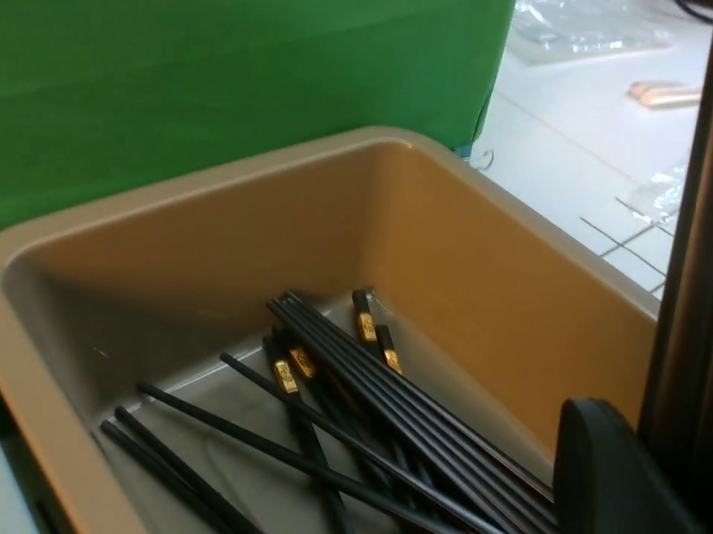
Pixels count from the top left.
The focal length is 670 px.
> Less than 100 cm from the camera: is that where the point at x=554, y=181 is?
yes
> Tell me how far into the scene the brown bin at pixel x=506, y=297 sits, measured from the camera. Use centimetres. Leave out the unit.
32.2
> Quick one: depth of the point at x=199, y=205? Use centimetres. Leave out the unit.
28.5
